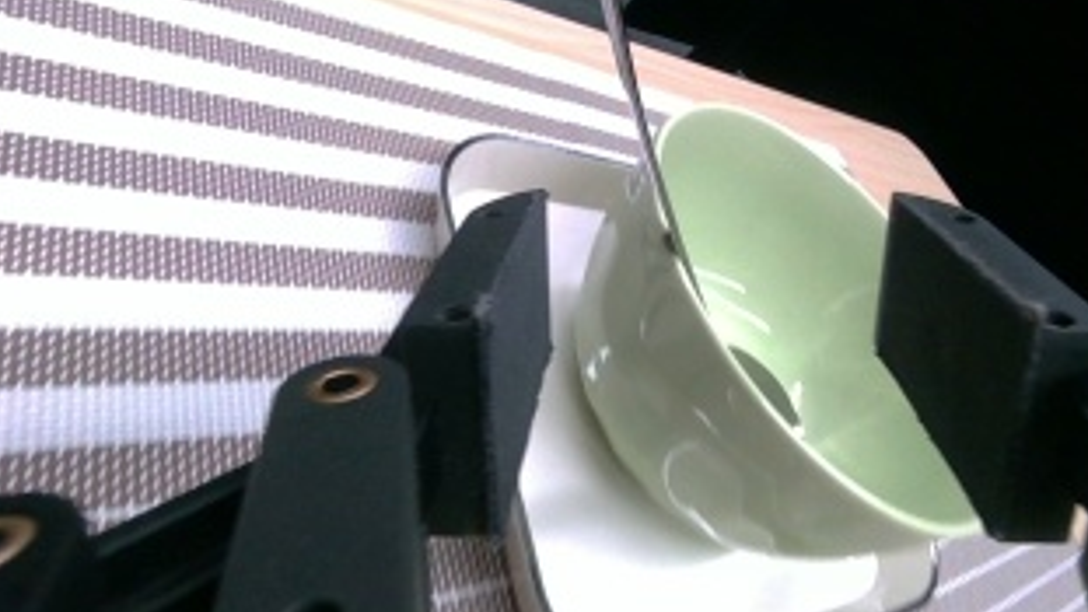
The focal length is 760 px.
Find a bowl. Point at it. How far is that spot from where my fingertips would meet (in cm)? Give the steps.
Where the fingertips would meet: at (715, 250), depth: about 11.4 cm
Bowl: at (767, 435), depth: about 14.4 cm
Ahead = object depth - fingertip depth = 14.4 - 11.4 = 3.0 cm
Right of the fingertips: about 1.3 cm
Down from the fingertips: about 3.7 cm
Distance = sqrt(ahead^2 + right^2 + down^2) = sqrt(3.0^2 + 1.3^2 + 3.7^2) = 4.9 cm
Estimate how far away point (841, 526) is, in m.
0.15
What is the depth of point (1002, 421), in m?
0.08
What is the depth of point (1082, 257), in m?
1.25
